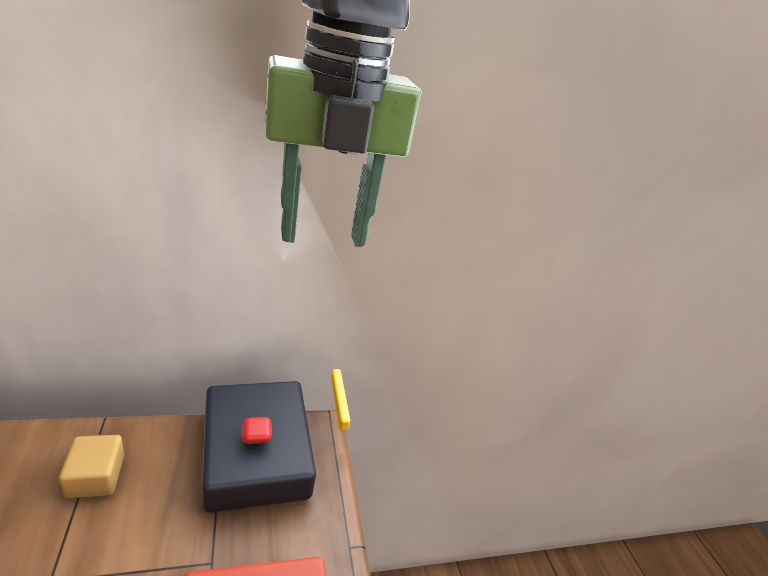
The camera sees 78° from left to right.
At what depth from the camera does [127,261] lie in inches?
24.67

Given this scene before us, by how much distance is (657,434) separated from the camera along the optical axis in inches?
45.73

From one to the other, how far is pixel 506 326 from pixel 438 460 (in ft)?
1.22

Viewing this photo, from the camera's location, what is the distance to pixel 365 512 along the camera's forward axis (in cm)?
108.6

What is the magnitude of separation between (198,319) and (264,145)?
11.08 inches

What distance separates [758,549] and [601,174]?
5.202 ft

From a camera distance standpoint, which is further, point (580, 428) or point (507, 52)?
point (580, 428)

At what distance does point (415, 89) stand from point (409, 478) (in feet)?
2.94

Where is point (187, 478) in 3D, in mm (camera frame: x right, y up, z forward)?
(-225, -218, 545)

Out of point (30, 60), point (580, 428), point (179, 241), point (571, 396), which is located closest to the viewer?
point (30, 60)

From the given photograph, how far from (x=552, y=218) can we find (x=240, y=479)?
0.56m

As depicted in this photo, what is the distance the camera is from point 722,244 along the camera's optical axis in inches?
33.05

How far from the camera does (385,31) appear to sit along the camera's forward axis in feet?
1.08

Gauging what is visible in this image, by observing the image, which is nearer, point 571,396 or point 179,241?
point 179,241

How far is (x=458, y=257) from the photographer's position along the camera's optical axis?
2.413ft

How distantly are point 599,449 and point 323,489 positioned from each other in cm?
84.0

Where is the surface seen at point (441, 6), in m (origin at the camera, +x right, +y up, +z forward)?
(0.065, 0.316, 0.534)

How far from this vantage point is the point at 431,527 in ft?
3.90

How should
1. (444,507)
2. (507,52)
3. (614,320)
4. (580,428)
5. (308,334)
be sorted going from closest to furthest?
1. (507,52)
2. (308,334)
3. (614,320)
4. (580,428)
5. (444,507)

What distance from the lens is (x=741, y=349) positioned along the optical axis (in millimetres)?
1033

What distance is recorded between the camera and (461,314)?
80.4 cm

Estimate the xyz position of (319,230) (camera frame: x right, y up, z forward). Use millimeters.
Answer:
(-89, 80, 660)

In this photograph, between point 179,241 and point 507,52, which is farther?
point 179,241
